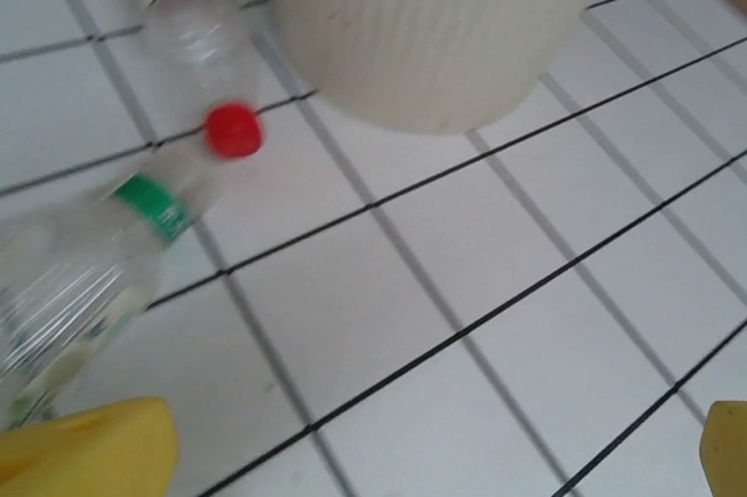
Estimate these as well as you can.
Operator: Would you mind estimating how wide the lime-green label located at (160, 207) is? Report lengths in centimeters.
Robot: 1.6 centimeters
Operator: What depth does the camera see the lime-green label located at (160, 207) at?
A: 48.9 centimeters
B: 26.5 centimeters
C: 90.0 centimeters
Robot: B
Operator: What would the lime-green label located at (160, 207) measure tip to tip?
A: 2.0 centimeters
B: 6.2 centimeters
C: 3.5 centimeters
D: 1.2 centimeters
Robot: C
